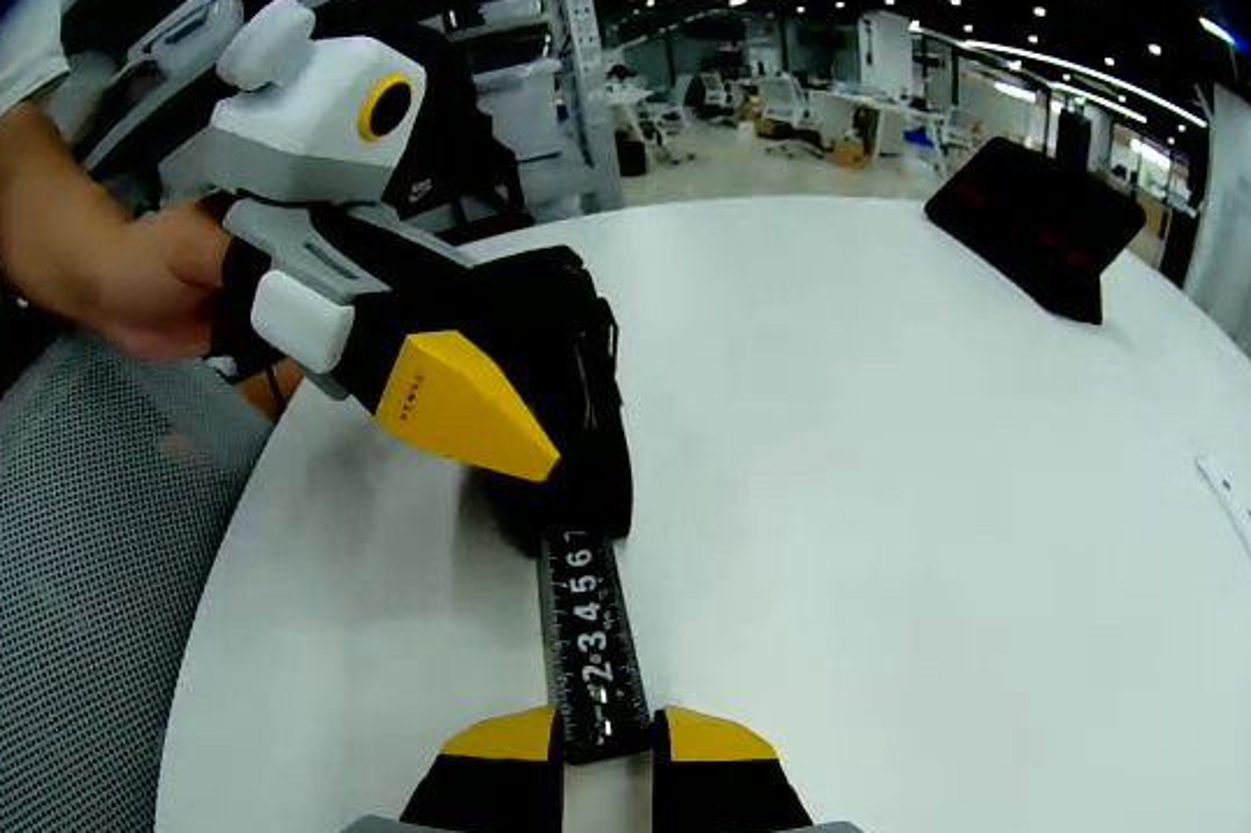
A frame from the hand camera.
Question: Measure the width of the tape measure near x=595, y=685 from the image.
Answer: 24 mm.

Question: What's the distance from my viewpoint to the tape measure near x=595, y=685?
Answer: 116 mm.

